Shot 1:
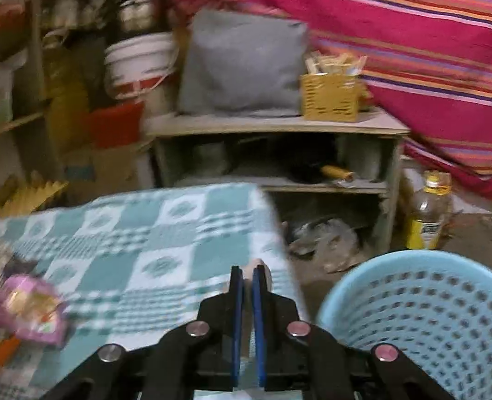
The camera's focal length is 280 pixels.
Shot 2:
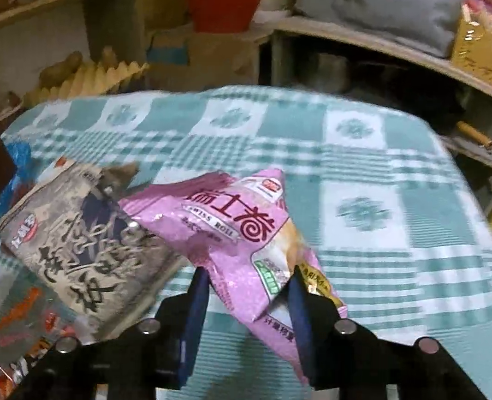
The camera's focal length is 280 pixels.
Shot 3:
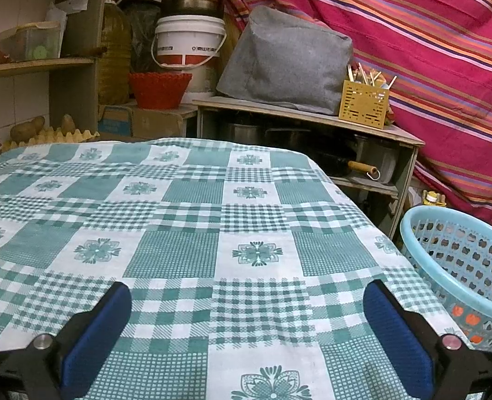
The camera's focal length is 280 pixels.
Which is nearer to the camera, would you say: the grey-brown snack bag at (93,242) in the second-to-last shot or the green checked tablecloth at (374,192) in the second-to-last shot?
the grey-brown snack bag

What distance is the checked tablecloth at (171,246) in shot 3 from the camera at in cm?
roughly 27.1 cm

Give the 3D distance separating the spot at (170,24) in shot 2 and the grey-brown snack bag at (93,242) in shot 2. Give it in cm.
roughly 84.3 cm

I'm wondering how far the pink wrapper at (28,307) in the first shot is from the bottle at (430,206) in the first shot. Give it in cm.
roughly 114.4 cm

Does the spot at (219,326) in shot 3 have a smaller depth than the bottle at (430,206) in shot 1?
yes

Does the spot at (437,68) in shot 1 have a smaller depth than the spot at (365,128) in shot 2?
no

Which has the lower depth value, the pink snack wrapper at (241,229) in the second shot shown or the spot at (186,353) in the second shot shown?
the spot at (186,353) in the second shot shown

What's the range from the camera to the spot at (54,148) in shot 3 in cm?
roughly 49.4 cm

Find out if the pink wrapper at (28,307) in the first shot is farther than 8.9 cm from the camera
yes

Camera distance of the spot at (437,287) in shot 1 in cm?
roughly 28.6 cm

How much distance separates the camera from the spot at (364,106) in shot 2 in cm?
roughly 37.1 cm

